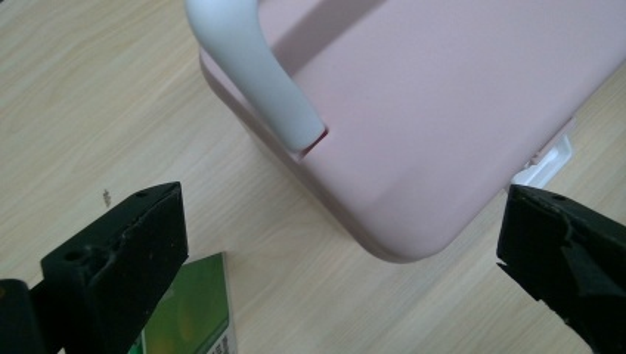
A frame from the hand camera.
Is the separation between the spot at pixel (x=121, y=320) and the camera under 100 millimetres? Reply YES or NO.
YES

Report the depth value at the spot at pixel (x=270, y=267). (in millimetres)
276 millimetres

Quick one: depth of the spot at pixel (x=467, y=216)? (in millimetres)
136 millimetres

